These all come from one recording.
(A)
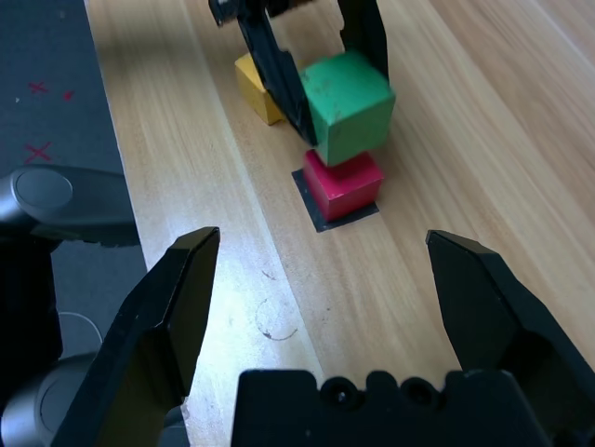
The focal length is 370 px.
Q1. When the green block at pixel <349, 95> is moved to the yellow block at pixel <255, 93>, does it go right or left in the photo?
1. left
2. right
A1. 1

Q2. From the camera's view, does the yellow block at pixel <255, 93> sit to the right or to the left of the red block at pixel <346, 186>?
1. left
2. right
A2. 1

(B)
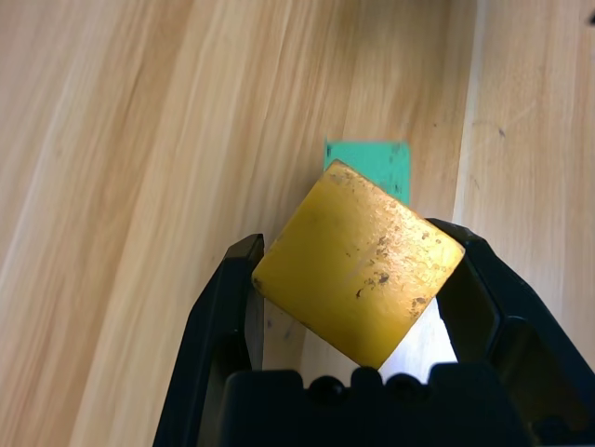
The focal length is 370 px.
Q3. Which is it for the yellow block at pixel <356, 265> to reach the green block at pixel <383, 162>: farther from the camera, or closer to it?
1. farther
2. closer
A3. 1

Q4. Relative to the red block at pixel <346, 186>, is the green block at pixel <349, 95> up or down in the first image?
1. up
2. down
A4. 1

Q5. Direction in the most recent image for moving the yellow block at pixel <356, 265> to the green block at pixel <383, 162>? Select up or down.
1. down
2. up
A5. 2

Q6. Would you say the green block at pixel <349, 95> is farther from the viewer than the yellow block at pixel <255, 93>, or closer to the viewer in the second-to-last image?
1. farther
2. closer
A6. 2

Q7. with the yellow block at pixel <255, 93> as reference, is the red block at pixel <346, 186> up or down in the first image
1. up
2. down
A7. 2

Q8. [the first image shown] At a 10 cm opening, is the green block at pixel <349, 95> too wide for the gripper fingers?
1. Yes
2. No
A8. 2

